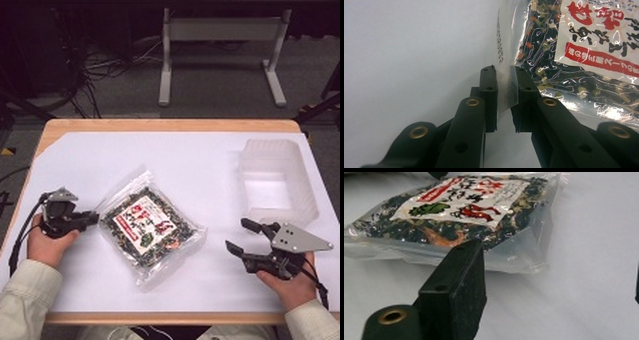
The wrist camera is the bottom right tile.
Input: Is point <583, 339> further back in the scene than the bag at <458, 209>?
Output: No
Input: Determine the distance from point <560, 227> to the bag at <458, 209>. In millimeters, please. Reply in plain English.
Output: The estimated distance from the bag at <458, 209> to point <560, 227> is 102 millimeters.
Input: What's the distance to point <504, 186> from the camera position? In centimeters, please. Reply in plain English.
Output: The depth of point <504, 186> is 30.7 centimeters.
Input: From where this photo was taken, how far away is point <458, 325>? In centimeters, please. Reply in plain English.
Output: Point <458, 325> sits 7.4 centimeters from the camera.
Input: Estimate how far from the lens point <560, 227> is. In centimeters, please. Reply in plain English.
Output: In this image, the depth of point <560, 227> is roughly 28.3 centimeters.
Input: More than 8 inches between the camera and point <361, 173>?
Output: Yes
